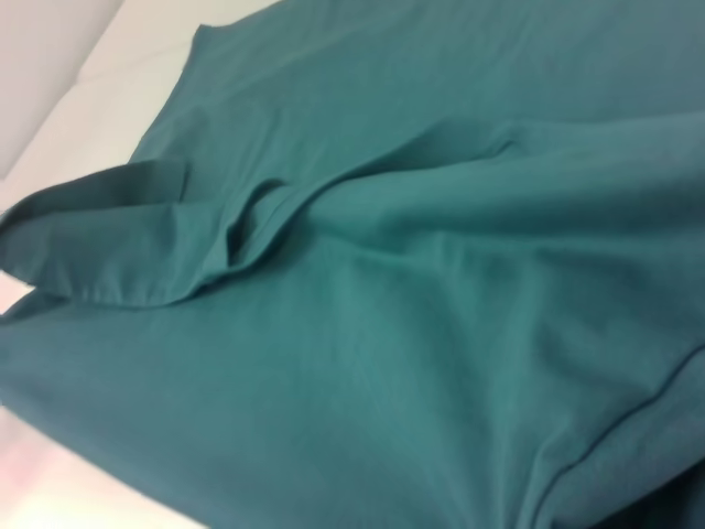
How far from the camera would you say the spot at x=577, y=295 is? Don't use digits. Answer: twenty-five centimetres
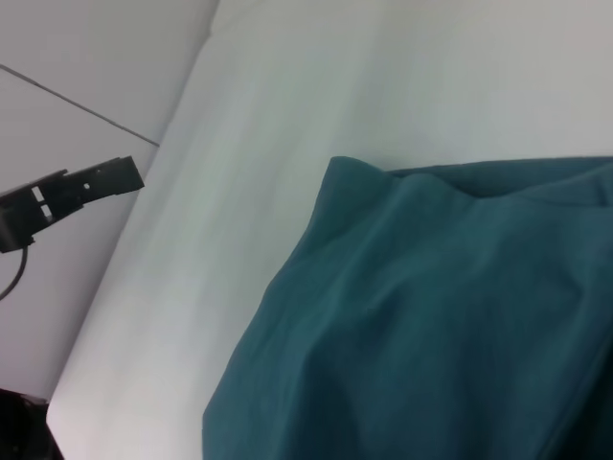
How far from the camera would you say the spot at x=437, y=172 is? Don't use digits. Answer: thirty-two centimetres
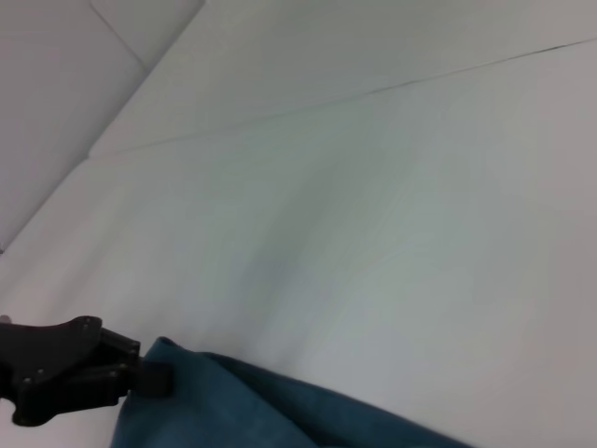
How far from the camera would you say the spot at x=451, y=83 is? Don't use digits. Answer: forty-two centimetres
